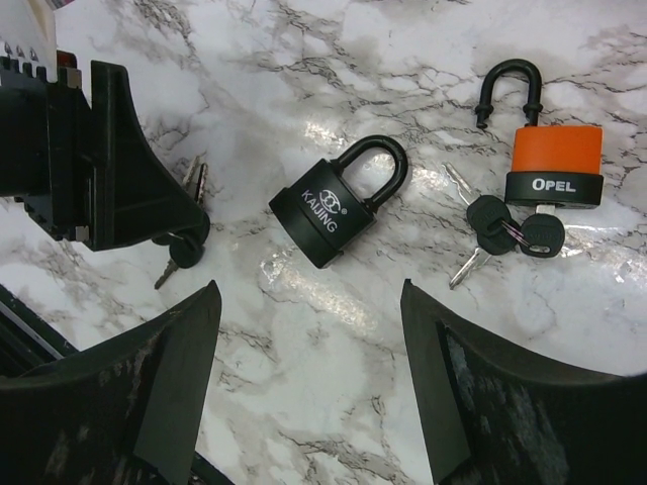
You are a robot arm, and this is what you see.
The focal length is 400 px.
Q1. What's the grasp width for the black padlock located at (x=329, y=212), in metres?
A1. 0.052

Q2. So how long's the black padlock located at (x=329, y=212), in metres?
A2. 0.088

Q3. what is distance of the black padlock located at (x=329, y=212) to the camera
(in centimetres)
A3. 24.6

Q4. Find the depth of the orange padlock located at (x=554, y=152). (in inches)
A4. 8.2

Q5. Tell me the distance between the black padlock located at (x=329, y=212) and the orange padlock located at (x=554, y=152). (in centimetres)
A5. 12.8

